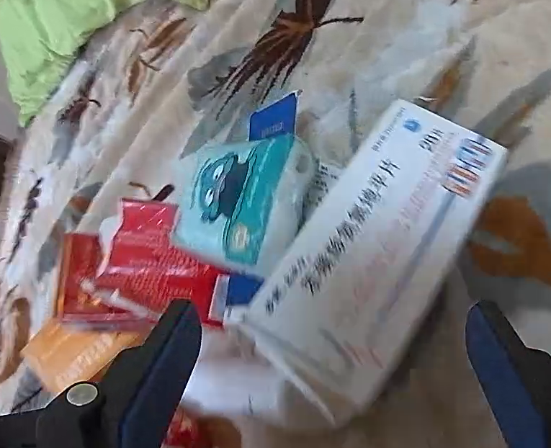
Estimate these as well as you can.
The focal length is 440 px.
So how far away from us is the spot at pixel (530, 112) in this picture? 6.1 in
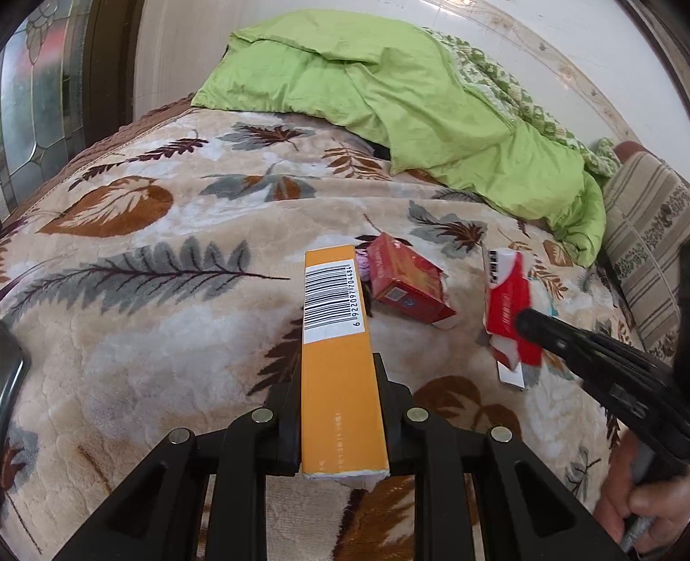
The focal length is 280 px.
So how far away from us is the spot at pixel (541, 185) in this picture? 19.7 in
